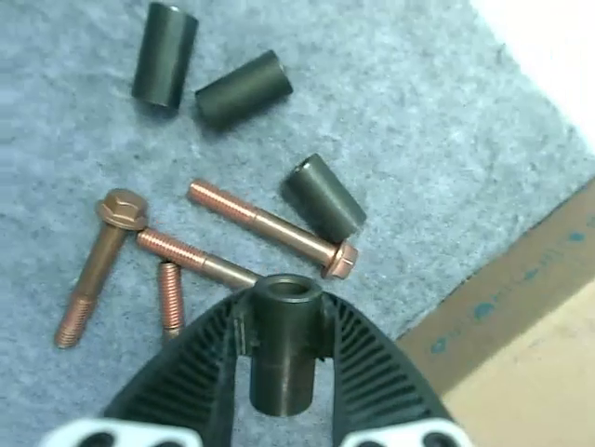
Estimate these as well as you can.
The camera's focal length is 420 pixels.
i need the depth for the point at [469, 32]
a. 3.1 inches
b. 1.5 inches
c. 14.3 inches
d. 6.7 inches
d. 6.7 inches
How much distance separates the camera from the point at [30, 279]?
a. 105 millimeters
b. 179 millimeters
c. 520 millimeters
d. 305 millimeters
b. 179 millimeters
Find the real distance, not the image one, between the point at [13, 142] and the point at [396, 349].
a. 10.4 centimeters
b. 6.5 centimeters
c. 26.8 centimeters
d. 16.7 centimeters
d. 16.7 centimeters
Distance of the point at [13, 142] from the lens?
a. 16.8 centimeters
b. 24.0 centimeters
a. 16.8 centimeters
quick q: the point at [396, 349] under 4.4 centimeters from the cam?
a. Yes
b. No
b. No
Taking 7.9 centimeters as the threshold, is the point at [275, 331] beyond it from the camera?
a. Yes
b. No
a. Yes
